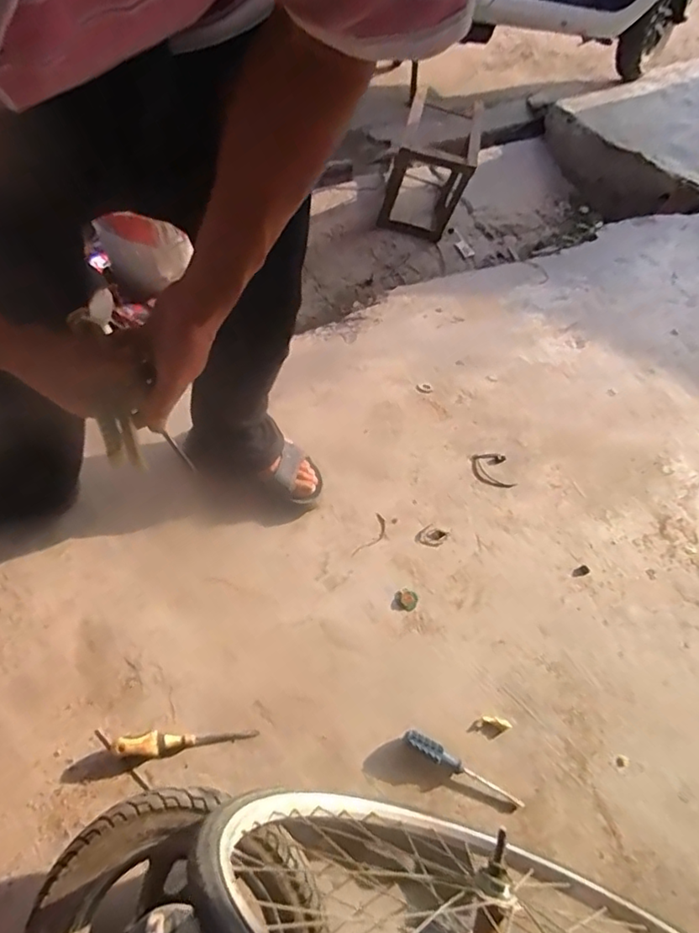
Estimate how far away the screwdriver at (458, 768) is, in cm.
87.4
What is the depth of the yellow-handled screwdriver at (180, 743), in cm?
86.1
